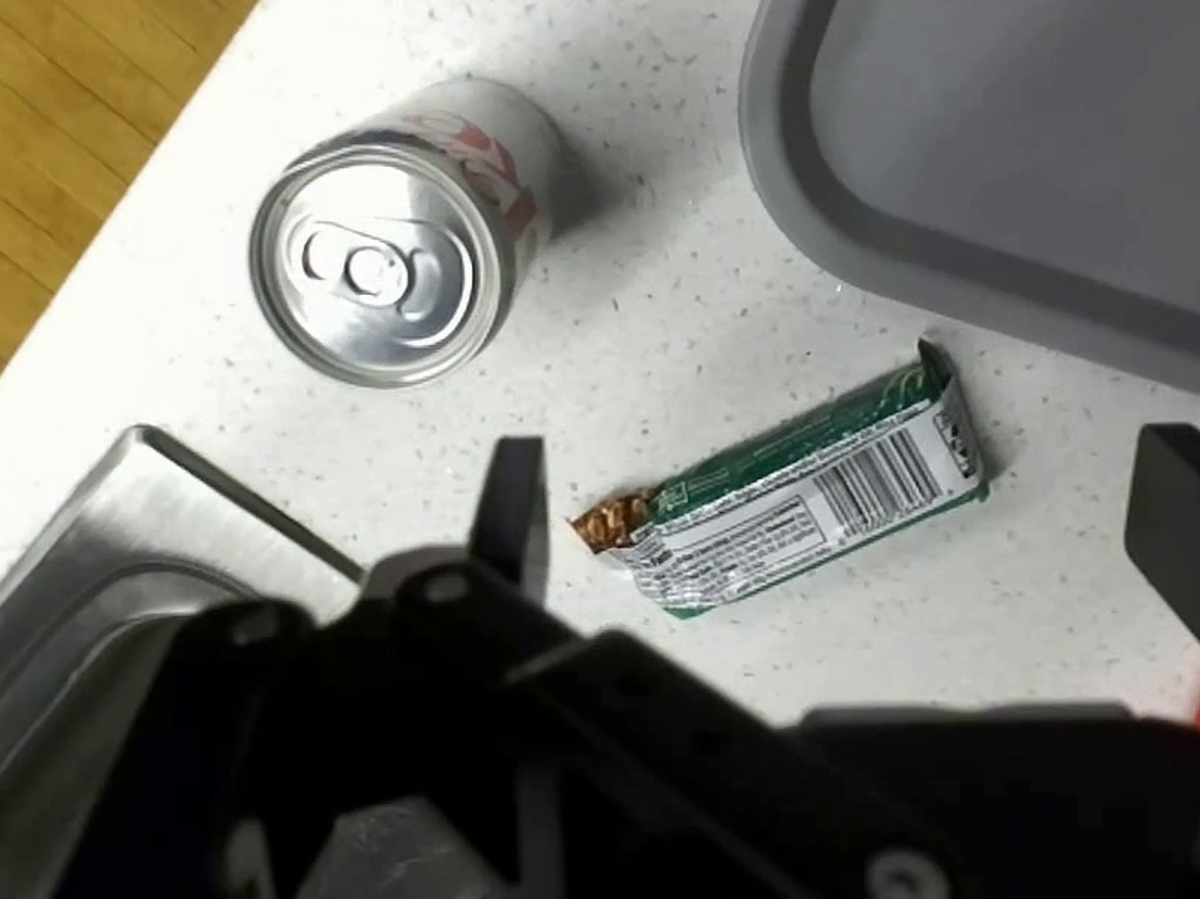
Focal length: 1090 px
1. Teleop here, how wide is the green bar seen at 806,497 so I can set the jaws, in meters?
Approximately 0.045 meters
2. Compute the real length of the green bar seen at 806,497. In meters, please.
Approximately 0.120 meters
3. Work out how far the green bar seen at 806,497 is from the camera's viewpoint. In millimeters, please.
Approximately 330 millimeters
